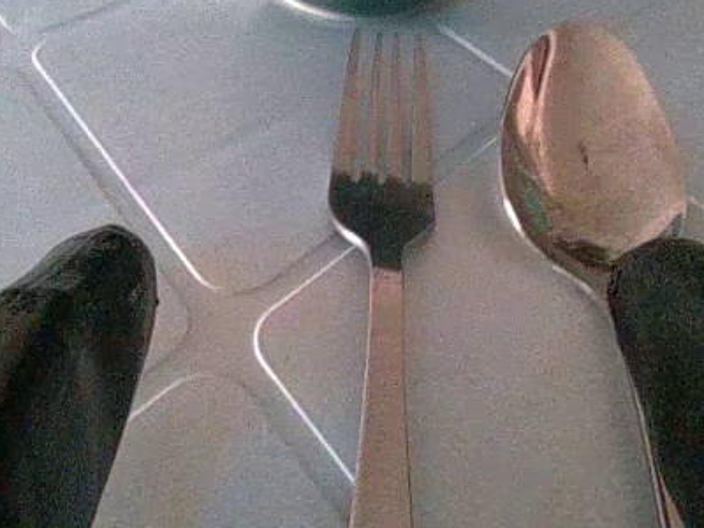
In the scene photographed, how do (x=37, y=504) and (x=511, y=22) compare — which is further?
(x=511, y=22)

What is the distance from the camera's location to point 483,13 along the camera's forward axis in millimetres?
210

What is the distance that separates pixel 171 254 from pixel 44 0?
105mm

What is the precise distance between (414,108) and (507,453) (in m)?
0.091

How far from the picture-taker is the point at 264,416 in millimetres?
119

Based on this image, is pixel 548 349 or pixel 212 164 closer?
pixel 548 349

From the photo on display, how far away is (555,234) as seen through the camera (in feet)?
0.478

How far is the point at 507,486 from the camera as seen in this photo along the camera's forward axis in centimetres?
11.6

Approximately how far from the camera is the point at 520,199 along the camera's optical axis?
0.152 m

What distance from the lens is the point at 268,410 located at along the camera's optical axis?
0.120 meters

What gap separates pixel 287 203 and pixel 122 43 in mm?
74

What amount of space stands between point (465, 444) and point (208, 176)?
3.07 inches

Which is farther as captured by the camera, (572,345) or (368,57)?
(368,57)

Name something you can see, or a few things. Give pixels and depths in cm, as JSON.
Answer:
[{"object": "fork", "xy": [381, 338], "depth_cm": 13.1}, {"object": "spoon", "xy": [588, 145], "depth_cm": 14.0}]

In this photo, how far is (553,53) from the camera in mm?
147

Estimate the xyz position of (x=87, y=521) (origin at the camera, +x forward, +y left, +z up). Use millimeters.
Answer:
(79, 29, -29)

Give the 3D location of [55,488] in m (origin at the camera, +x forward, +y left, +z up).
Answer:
(0.070, 0.029, -0.022)

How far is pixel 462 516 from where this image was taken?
112 millimetres
